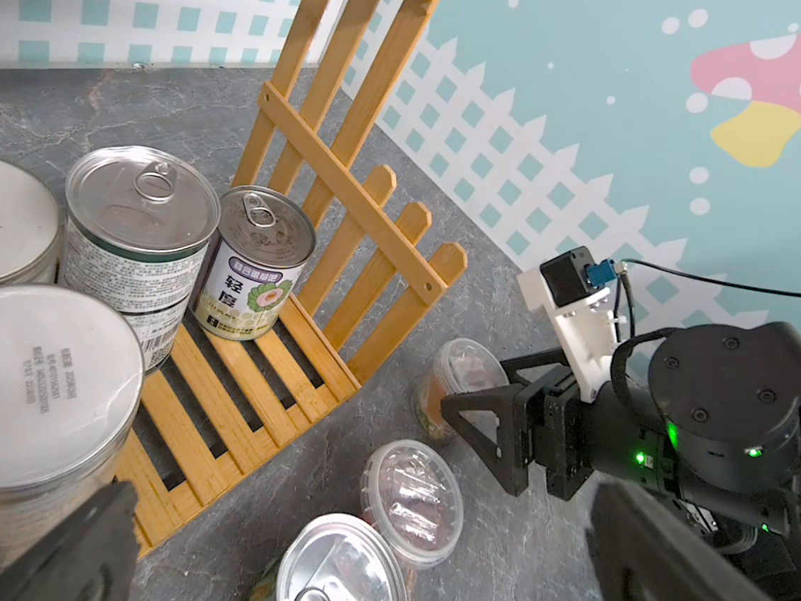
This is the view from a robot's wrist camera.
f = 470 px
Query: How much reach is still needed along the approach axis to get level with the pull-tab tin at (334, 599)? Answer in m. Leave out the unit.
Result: 0.078
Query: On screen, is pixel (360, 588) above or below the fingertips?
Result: below
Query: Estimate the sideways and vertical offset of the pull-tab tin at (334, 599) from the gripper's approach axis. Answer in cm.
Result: left by 1.2, then down by 17.3
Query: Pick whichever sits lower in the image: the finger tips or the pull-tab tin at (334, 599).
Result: the pull-tab tin at (334, 599)
